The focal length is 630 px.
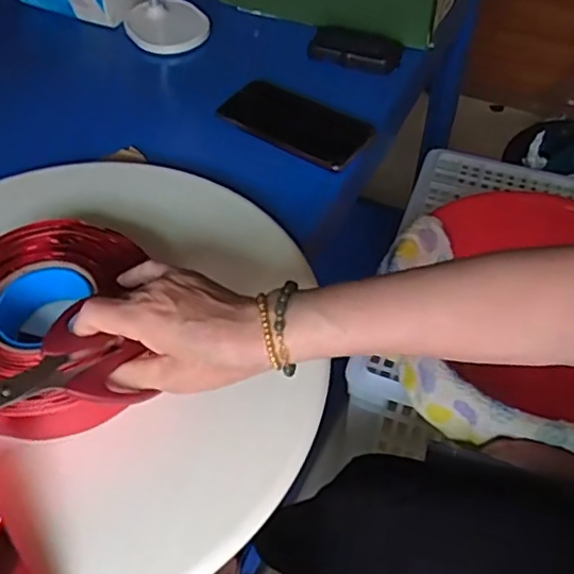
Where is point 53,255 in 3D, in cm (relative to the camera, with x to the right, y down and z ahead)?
(-18.1, -2.5, 48.8)

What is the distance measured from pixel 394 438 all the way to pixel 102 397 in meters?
0.52

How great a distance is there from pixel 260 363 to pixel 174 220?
23.5 centimetres

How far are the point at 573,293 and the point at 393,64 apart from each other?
47.8 cm

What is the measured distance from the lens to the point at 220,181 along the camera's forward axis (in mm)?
604

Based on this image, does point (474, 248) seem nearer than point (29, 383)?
No

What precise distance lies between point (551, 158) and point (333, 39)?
654 mm

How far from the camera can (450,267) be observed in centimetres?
37.3

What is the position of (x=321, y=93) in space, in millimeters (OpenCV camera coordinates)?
(48, -273, 876)

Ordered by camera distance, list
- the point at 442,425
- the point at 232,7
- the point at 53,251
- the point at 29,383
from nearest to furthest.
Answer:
the point at 29,383
the point at 53,251
the point at 442,425
the point at 232,7

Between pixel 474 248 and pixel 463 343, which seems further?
pixel 474 248

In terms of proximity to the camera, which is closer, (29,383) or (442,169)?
(29,383)

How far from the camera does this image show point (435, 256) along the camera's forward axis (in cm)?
73.6

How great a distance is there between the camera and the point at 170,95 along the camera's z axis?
822mm

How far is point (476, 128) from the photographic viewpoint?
175.1 centimetres

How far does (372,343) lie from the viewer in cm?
37.7

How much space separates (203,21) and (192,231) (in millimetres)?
398

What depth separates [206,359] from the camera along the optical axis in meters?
0.37

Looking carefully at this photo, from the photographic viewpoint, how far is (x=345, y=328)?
37.1 cm

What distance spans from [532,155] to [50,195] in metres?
0.96

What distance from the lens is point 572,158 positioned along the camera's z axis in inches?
47.47

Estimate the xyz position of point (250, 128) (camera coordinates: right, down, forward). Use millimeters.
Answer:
(-40, -171, 673)

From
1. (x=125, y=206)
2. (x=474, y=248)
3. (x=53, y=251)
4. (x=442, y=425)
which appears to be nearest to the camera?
(x=53, y=251)
